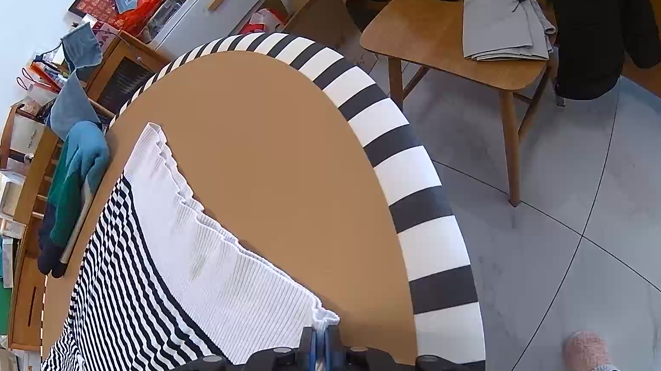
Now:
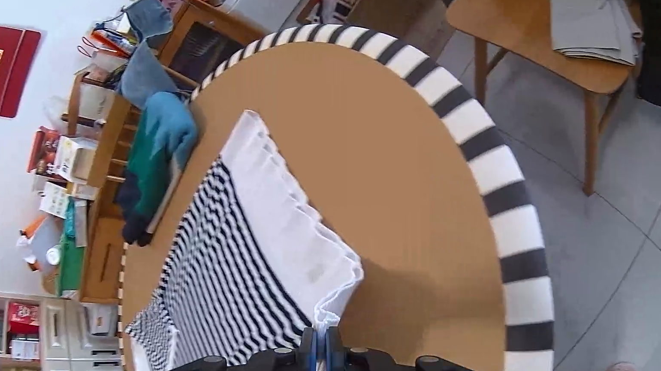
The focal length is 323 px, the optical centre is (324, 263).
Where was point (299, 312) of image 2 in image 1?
[183, 313]
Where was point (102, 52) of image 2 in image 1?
[38, 86]
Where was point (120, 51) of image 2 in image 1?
[55, 86]
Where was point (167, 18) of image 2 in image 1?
[97, 50]
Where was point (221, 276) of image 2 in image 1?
[118, 291]
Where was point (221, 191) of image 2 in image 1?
[121, 205]
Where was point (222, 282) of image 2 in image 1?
[119, 297]
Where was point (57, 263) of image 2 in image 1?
out of view
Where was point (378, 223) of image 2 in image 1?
[258, 202]
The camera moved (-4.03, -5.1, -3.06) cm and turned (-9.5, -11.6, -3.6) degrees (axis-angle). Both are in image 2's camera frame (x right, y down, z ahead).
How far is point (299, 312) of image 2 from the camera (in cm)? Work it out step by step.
Same point in image 1: (183, 313)
Lens distortion: too large to triangulate
Depth ≈ 29.0 cm
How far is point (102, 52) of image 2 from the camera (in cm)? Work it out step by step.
Same point in image 1: (38, 86)
Lens distortion: too large to triangulate
Depth ≈ 74.5 cm
